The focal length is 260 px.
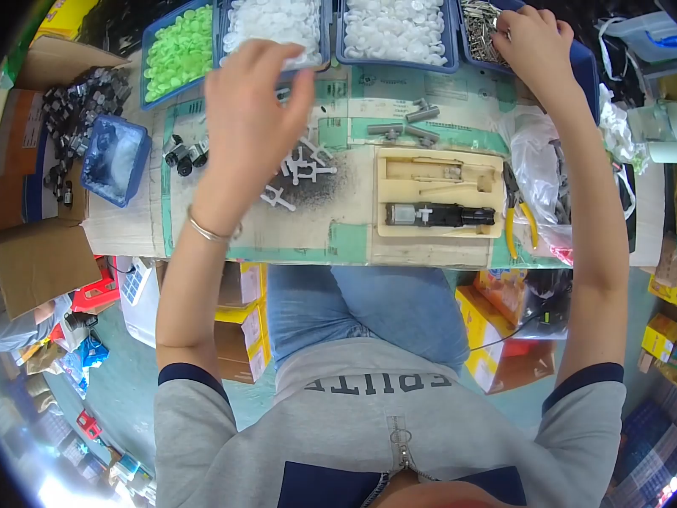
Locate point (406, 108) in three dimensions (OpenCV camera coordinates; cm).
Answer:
(7.2, -15.8, 24.4)

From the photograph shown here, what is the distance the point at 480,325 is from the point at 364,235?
2.159 feet

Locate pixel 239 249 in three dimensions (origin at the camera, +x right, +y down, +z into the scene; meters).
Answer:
(-0.117, -0.006, 0.294)

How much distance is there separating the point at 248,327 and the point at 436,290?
52.6 centimetres

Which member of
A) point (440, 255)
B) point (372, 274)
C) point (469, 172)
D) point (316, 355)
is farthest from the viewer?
point (316, 355)

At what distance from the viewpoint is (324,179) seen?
0.270 m

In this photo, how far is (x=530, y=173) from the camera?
22.4 centimetres

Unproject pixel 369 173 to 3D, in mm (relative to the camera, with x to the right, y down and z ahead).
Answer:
(32, -85, 265)

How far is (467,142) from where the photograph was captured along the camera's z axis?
0.803ft

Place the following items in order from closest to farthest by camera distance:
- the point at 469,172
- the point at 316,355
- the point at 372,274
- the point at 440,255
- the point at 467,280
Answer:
1. the point at 469,172
2. the point at 440,255
3. the point at 372,274
4. the point at 316,355
5. the point at 467,280

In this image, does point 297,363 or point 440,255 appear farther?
point 297,363

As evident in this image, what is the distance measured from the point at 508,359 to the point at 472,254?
67.7cm

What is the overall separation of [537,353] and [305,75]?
107.2 cm

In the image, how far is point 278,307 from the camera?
1.394ft

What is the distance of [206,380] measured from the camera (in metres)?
0.221

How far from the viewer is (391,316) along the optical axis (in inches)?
13.24

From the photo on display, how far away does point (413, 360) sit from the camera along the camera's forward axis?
335 mm

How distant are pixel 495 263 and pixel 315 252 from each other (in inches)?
8.50

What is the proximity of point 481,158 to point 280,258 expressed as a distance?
249 millimetres

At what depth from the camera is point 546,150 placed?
0.209 m

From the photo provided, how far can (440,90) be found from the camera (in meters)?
0.235

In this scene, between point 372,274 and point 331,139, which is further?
point 372,274

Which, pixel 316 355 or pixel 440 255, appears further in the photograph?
pixel 316 355
